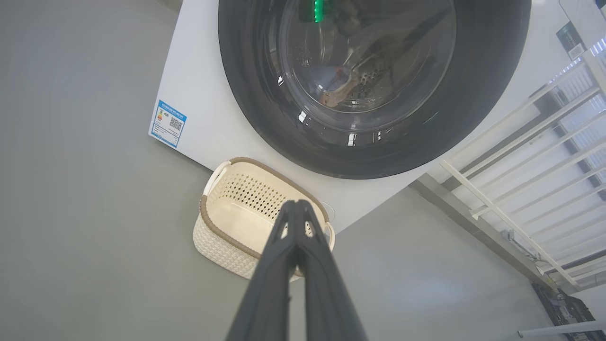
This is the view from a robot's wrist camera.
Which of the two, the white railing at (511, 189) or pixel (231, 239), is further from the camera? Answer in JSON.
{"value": "white railing at (511, 189)"}
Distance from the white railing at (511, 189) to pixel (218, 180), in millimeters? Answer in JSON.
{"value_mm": 1860}
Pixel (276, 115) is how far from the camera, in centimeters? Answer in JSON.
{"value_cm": 44.9}
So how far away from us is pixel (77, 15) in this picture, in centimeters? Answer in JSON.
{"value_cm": 66.5}
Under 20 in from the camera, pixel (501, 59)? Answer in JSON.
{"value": true}
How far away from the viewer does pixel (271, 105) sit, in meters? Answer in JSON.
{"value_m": 0.441}
